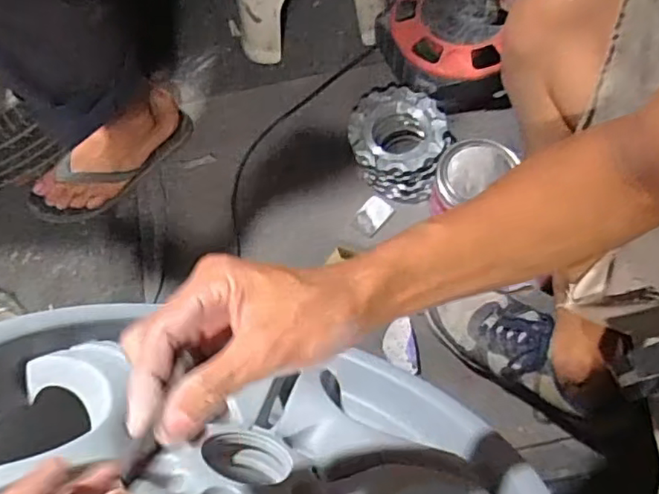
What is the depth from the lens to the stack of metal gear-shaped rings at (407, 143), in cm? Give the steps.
Edge pixels: (402, 85), (402, 203)
Physical span across the line of sight ≈ 16.9 cm
Apparent span = 203 − 85 = 118 px
Focal length ≈ 590 px
Depth = focal length × physical span ÷ apparent span = 590 × 16.9 ÷ 118 = 84.5 cm
